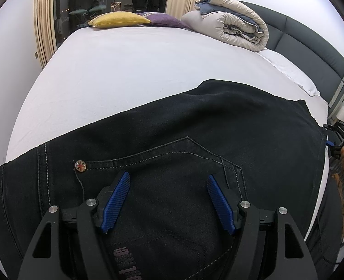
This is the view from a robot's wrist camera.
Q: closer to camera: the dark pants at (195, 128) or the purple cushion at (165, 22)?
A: dark pants
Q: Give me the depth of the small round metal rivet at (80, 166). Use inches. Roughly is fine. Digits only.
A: 5
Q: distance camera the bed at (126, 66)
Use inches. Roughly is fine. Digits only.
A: 11
